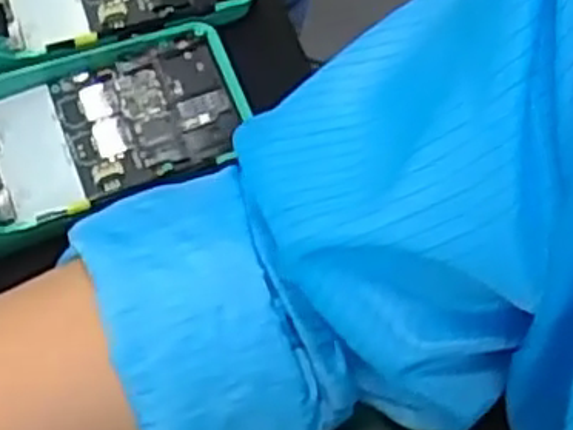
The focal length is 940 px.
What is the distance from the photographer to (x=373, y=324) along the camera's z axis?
1.027 ft

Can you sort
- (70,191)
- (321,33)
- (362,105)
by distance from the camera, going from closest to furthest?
1. (362,105)
2. (70,191)
3. (321,33)

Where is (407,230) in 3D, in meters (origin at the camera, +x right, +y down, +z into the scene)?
(0.035, 0.004, 0.272)

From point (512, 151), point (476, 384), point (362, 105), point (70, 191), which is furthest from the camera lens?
point (70, 191)

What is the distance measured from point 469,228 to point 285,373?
0.096 metres

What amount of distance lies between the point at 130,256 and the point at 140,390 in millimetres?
47

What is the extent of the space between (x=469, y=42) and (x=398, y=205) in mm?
51

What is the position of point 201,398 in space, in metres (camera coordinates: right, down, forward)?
(-0.029, 0.062, 0.320)

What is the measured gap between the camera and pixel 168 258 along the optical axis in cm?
32.5

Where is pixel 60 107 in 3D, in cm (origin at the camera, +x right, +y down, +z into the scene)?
(-10.4, -5.0, 43.0)

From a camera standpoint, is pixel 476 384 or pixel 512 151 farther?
pixel 476 384

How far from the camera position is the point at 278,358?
327 millimetres

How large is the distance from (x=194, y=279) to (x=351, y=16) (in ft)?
3.557

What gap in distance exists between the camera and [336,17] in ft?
4.404

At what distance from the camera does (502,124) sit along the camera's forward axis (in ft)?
0.842

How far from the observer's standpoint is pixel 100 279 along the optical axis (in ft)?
1.056

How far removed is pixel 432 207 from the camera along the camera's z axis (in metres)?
0.269

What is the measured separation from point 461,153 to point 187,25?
0.686ft

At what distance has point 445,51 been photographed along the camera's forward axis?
28.3cm

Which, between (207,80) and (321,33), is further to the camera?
(321,33)

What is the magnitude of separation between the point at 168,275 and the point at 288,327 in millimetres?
48

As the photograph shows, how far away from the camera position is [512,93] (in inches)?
10.00

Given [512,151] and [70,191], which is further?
[70,191]
